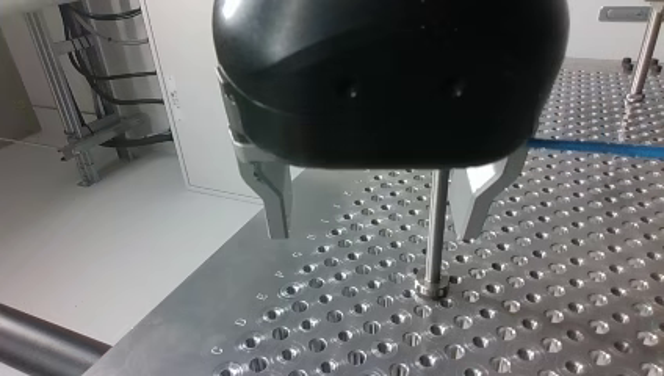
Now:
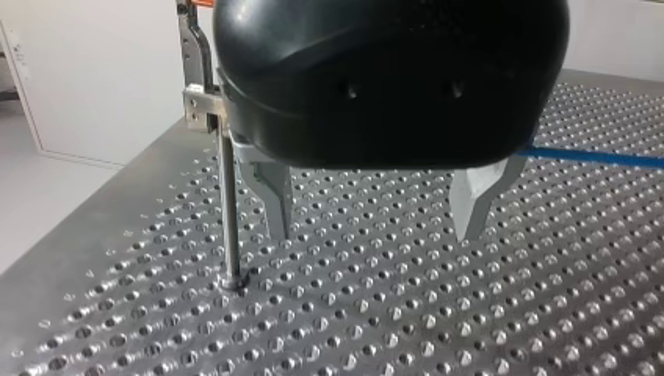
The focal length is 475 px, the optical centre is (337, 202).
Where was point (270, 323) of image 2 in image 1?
[487, 340]
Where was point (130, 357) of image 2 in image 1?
[334, 366]
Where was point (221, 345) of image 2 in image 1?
[434, 360]
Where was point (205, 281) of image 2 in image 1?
[401, 288]
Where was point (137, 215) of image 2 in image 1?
[317, 219]
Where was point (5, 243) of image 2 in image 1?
[157, 268]
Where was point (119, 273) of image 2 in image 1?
[309, 275]
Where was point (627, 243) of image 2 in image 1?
out of view
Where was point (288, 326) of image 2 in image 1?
[512, 345]
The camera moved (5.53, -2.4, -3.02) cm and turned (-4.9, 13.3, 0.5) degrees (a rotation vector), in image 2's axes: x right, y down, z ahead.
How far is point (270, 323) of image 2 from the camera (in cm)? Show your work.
In image 1: (487, 340)
Lens distortion: small
With the camera's turn undone = (487, 340) rotated by (4.9, -13.3, -0.5) degrees = (371, 291)
Shift in x = 371 - 270 = 101 px
Pixels from centre = 371 - 337 = 34 px
Depth = (focal length · move right - pixels from centre · move ahead) / shift = (475 · 5.53 - 34 · (-3.02)) / 101 = (2626.75 - (-102.68)) / 101 = 2729.43 / 101 = 27.0 cm
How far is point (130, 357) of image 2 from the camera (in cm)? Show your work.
In image 1: (334, 366)
Lens distortion: small
With the camera's turn undone = (334, 366) rotated by (4.9, -13.3, -0.5) degrees = (224, 326)
Shift in x = 224 - 130 = 94 px
Pixels from centre = 224 - 337 = -113 px
Depth = (focal length · move right - pixels from centre · move ahead) / shift = (475 · 5.53 - (-113) · (-3.02)) / 94 = (2626.75 - 341.26) / 94 = 2285.49 / 94 = 24.3 cm
